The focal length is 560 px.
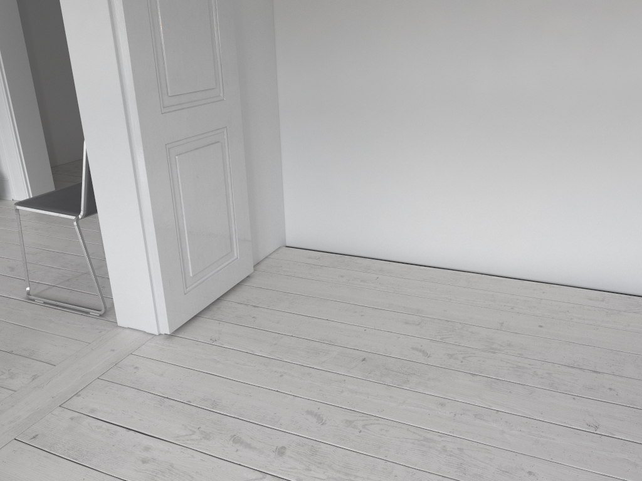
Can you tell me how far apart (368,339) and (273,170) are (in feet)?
3.91

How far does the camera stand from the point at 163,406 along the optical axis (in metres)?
1.85

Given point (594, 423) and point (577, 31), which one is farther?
point (577, 31)

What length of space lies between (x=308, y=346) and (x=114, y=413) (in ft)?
2.41

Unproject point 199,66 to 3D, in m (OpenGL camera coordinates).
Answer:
(-0.48, 0.68, -2.21)

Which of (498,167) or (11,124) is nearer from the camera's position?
(498,167)

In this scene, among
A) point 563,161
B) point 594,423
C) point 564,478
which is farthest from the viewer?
point 563,161

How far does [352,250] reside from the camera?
3.08m

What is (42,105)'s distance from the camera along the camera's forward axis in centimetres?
512

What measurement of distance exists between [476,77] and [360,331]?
4.12ft

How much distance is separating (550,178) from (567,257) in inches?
15.3

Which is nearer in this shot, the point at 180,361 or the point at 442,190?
the point at 180,361

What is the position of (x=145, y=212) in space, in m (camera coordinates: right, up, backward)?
(-0.65, 0.10, -2.07)

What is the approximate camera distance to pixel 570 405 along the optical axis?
1793mm

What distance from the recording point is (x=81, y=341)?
2265mm

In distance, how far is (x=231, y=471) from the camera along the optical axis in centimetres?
157

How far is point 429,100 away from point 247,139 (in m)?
0.89

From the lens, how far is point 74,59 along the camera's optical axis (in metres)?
1.98

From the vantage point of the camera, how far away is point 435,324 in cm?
230

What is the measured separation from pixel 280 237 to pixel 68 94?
3399mm

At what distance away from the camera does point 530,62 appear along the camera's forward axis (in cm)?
241

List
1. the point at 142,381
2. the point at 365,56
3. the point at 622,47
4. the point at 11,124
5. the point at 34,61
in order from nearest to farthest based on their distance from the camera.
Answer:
the point at 142,381 → the point at 622,47 → the point at 365,56 → the point at 11,124 → the point at 34,61

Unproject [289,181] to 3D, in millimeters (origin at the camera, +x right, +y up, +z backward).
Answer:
(-177, 316, -3102)
